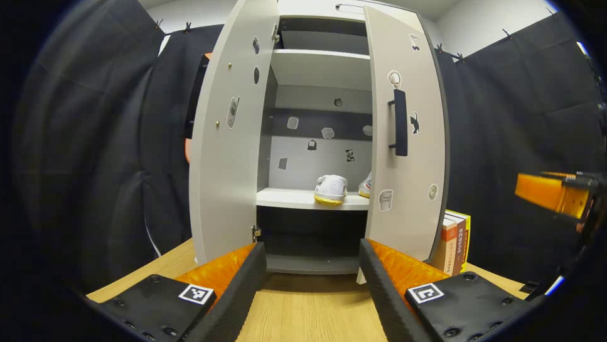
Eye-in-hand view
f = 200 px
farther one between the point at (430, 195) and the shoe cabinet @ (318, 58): shoe cabinet @ (318, 58)
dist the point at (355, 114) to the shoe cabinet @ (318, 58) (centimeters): 31.0
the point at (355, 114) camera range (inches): 28.4
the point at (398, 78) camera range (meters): 0.363
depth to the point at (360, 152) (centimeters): 73.7
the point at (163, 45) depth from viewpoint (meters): 0.768
